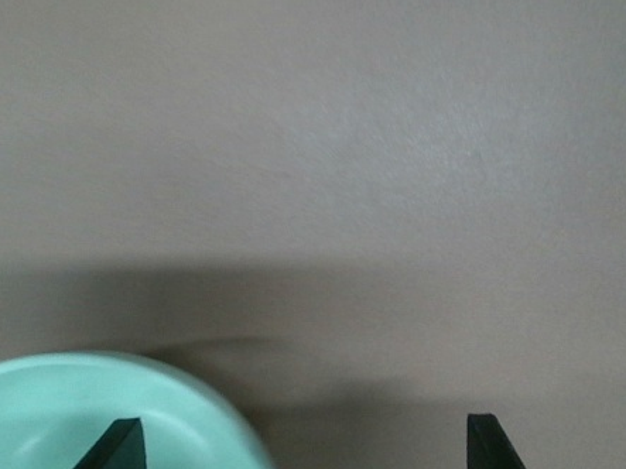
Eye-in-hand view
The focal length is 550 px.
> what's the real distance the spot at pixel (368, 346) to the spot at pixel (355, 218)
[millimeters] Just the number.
49
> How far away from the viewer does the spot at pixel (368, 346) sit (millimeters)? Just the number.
206
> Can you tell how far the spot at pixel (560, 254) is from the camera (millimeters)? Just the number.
205
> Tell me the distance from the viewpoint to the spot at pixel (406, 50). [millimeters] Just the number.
203
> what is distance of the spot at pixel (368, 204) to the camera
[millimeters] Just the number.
204
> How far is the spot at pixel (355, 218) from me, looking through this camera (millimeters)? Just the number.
205
